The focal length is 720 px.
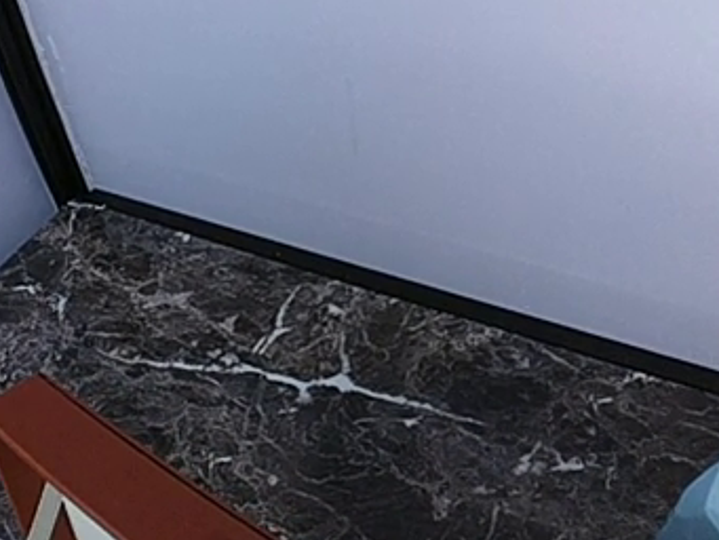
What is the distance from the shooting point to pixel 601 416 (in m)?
0.442

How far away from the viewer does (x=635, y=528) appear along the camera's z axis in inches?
15.06

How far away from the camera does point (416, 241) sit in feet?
1.773

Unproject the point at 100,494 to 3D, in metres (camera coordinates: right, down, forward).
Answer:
(-0.073, 0.063, 0.187)

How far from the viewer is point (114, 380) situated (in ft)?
1.662

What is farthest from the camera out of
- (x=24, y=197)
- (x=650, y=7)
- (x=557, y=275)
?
(x=24, y=197)

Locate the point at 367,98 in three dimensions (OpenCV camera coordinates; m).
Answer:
(0.006, -0.114, 0.473)

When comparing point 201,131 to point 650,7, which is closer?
point 650,7

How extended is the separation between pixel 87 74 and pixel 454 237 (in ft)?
1.177

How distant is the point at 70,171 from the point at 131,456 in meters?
0.577

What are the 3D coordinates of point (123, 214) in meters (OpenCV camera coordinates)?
(-0.222, -0.052, 0.653)

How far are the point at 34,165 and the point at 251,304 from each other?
317mm

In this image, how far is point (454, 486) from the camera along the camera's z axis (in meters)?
0.419

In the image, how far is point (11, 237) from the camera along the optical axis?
26.81 inches

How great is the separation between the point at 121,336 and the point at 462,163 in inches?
11.35

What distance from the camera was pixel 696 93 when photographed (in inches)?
14.08

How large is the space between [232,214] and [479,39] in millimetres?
303

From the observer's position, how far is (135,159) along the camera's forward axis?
2.135 ft

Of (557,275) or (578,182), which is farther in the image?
(557,275)

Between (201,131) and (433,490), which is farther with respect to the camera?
(201,131)

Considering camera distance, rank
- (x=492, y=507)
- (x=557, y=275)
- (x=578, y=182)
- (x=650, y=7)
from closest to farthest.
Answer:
1. (x=650, y=7)
2. (x=492, y=507)
3. (x=578, y=182)
4. (x=557, y=275)

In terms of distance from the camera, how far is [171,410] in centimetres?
48.2

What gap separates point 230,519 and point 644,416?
337 mm
